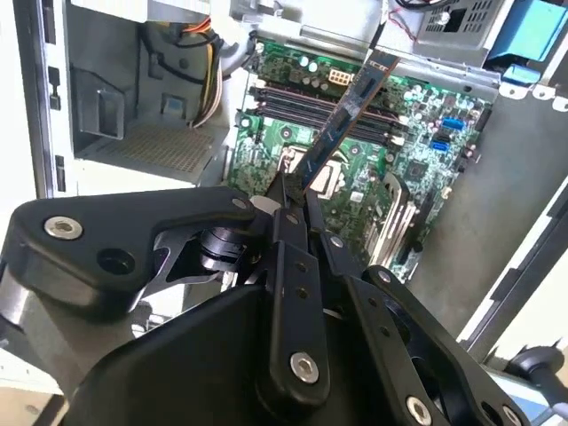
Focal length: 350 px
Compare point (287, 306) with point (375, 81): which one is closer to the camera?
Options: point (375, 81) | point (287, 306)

point (287, 306)

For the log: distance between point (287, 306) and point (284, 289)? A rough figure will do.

5 mm

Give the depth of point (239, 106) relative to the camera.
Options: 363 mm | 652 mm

363 mm

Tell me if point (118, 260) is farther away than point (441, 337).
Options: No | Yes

No

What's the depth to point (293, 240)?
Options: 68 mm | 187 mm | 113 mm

113 mm

